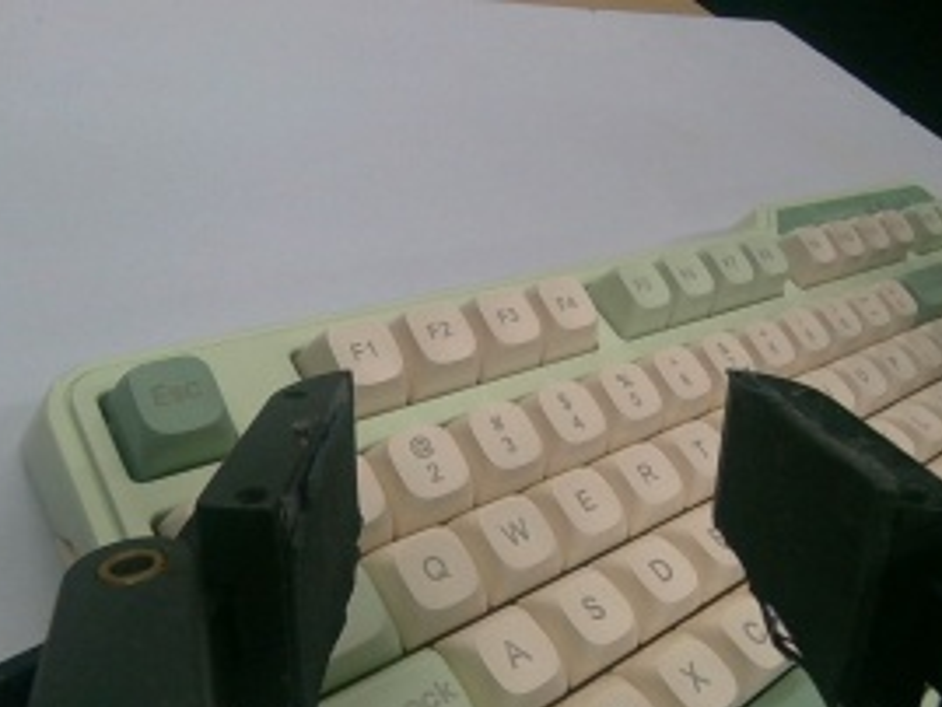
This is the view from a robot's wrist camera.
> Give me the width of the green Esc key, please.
The estimated width of the green Esc key is 1.9 centimetres.
